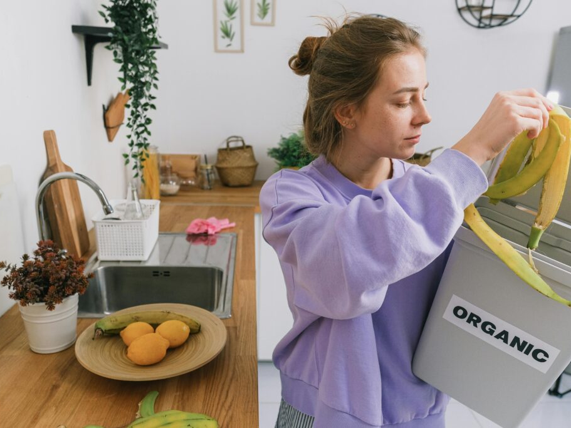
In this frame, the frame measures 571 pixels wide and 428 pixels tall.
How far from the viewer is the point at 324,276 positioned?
647 mm

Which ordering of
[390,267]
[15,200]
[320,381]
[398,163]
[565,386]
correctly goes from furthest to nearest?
1. [565,386]
2. [15,200]
3. [398,163]
4. [320,381]
5. [390,267]

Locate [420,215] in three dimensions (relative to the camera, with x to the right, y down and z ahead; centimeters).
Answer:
(17, 0, 60)

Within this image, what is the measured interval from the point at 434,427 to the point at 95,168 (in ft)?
4.80

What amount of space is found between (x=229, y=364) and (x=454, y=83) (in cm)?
227

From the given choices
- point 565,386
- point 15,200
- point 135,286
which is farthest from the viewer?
point 565,386

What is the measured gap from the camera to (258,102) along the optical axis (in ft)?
8.69

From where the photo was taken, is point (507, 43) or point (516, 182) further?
point (507, 43)

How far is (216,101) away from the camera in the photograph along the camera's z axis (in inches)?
103

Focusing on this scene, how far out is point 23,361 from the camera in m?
0.96

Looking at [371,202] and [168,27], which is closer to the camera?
[371,202]

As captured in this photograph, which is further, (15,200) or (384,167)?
(15,200)

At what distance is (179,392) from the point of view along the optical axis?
2.95 feet

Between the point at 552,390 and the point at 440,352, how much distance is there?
2.07m

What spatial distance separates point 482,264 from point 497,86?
7.85ft

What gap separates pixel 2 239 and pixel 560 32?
283 centimetres

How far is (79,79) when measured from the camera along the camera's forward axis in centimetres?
163

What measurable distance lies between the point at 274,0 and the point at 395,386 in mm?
2185

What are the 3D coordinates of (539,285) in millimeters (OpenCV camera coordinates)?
(309, 87, 599)

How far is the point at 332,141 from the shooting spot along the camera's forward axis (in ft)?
2.97

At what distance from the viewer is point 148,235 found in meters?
1.56

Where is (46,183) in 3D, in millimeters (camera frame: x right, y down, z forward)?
(-608, -78, 1215)

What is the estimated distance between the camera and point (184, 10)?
8.15 ft
